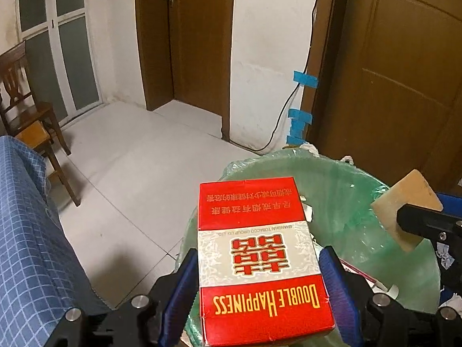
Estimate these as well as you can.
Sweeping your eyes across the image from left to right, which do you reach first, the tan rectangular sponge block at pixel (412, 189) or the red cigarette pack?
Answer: the red cigarette pack
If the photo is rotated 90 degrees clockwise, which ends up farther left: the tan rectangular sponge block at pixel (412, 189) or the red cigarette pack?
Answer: the red cigarette pack
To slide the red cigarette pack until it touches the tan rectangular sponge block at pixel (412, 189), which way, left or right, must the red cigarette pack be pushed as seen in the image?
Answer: right
